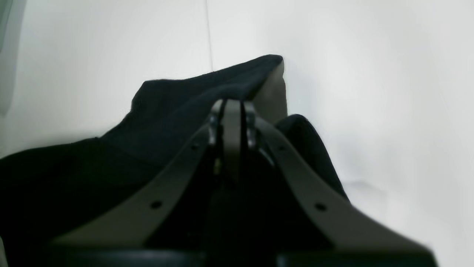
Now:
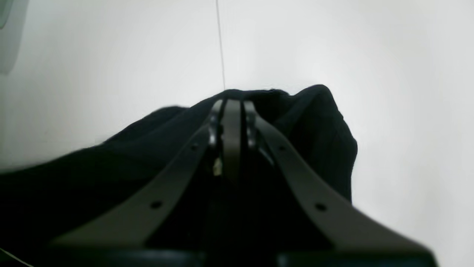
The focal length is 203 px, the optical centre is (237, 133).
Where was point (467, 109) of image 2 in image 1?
out of view
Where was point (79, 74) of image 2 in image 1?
[75, 125]
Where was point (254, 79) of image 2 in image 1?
hidden
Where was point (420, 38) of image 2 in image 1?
[447, 111]
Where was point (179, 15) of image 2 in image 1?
[173, 68]
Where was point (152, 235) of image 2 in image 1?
on the gripper
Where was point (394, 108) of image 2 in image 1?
[418, 193]
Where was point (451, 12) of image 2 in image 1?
out of view
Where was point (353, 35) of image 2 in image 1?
[366, 103]
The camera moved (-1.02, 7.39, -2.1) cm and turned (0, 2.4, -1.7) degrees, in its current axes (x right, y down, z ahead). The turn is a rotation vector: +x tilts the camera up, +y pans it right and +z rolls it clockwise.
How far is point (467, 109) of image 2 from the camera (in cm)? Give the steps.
Same point in image 1: out of view, so can't triangulate
Estimated depth ≈ 16.7 cm
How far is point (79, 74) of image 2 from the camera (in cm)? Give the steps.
Same point in image 1: (75, 125)
Lens distortion: small
Without the rotation = (75, 125) rotated by (0, -2.4, 1.7) degrees = (61, 120)
Parallax in y = 120 − 74 = 46 px
Pixels from centre = 120 − 133 = -13 px
Depth = (focal length × move down − pixels from centre × move ahead) ÷ parallax = (203 × 7.39 − (-13) × (-2.1)) ÷ 46 = (1500.17 − 27.3) ÷ 46 = 1472.87 ÷ 46 = 32.0 cm
